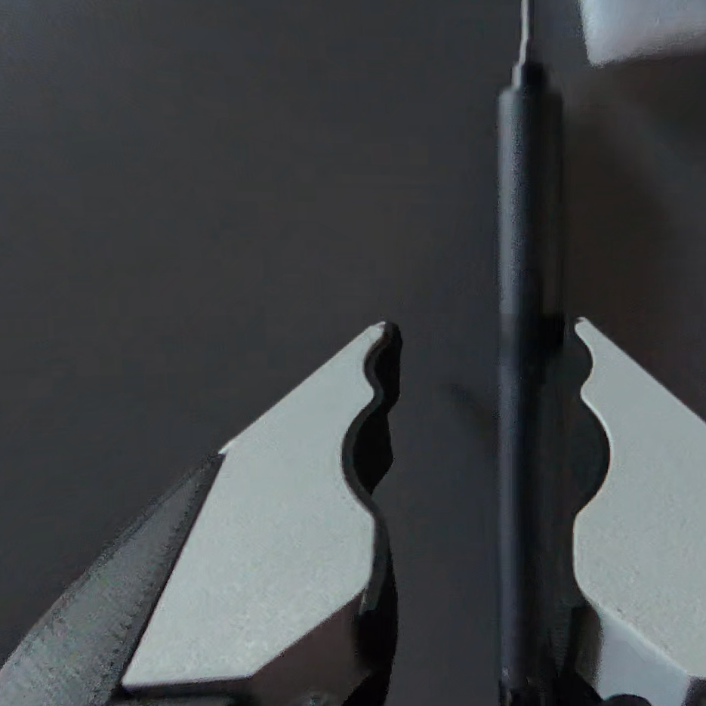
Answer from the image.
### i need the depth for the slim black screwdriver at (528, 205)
141 millimetres

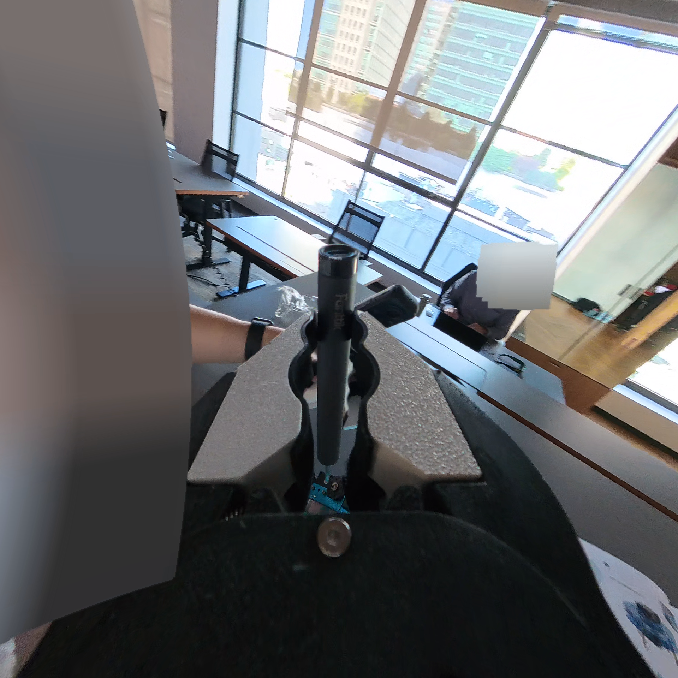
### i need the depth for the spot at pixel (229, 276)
2841 millimetres

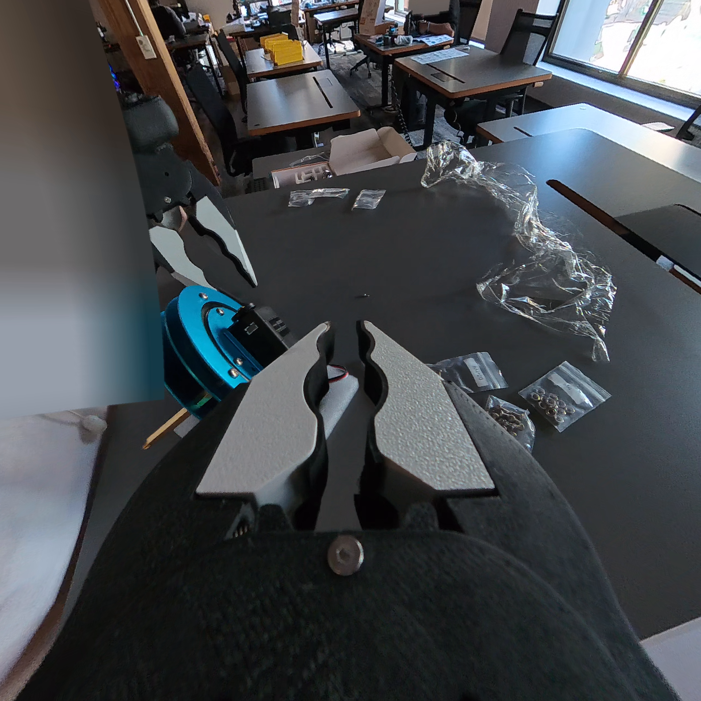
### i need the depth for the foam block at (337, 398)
248 millimetres

